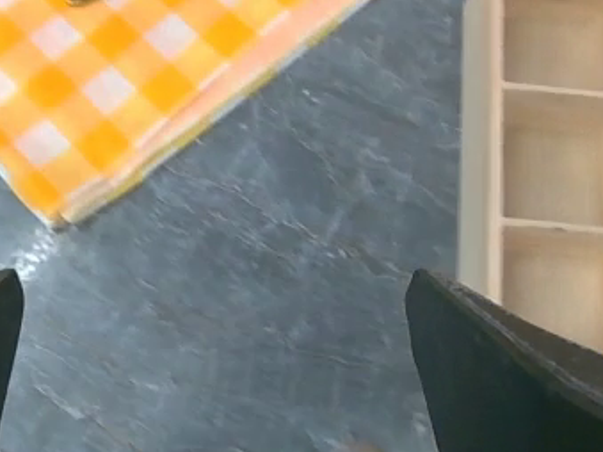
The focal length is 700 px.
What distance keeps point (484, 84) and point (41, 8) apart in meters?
0.275

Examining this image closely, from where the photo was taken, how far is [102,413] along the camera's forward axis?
14.87 inches

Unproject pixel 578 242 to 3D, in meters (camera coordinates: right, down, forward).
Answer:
(0.145, 0.008, 0.384)

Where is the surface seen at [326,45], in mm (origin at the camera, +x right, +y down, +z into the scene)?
(15, -114, 438)

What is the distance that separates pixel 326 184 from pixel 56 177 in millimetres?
160

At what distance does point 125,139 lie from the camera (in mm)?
408

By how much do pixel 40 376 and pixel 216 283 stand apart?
0.365 ft

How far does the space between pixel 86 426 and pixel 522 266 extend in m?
0.260

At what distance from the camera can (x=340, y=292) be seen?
1.327ft

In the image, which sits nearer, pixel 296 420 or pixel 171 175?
pixel 296 420

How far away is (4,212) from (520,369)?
36.2cm

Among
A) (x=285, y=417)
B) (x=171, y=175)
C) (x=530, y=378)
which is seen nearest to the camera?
(x=530, y=378)

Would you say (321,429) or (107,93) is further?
(107,93)

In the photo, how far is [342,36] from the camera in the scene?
44.1 centimetres

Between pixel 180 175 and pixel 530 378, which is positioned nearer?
pixel 530 378

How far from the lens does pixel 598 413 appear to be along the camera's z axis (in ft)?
0.267

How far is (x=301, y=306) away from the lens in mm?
401

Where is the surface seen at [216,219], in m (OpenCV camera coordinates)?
(-0.051, -0.004, 0.408)

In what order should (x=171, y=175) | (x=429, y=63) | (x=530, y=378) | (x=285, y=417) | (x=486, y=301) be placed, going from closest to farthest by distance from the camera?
(x=530, y=378), (x=486, y=301), (x=285, y=417), (x=171, y=175), (x=429, y=63)

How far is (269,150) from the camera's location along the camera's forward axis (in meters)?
0.420

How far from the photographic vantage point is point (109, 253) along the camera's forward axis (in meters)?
0.398

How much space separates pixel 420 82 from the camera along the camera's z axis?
1.436 feet

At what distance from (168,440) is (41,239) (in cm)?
13.6
